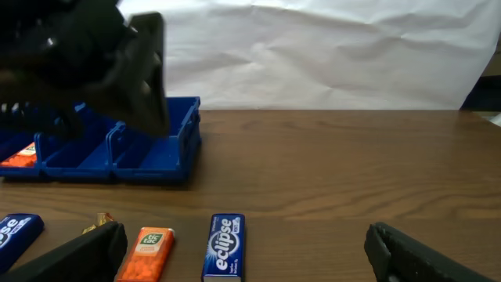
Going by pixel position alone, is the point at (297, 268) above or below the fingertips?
The point at (297, 268) appears below the fingertips in the frame.
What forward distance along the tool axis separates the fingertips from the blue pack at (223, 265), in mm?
85 millimeters forward.
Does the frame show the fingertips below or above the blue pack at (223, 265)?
In the frame, the fingertips are above the blue pack at (223, 265).
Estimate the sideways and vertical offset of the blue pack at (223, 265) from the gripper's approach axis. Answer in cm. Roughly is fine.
In the tool frame, pointing the fingers straight at the blue pack at (223, 265) calls for a shift of 3 centimeters left and 14 centimeters down.
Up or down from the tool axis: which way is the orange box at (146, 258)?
To aim directly at the orange box at (146, 258), the end effector must shift, in its own frame, down.
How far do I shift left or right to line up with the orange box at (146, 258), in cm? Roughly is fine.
Roughly 11 centimeters left for the orange box at (146, 258).
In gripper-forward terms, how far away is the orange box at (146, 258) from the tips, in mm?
Roughly 97 millimeters.
